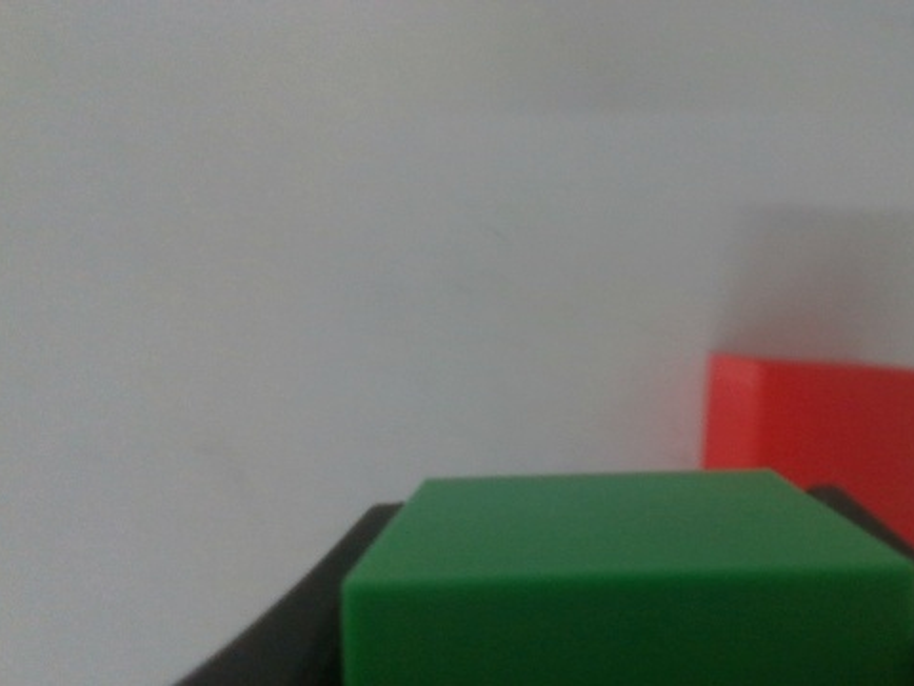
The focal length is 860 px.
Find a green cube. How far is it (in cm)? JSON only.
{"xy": [678, 578], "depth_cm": 8.3}
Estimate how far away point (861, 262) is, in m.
0.270
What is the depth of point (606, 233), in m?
0.258
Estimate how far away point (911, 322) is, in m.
0.272
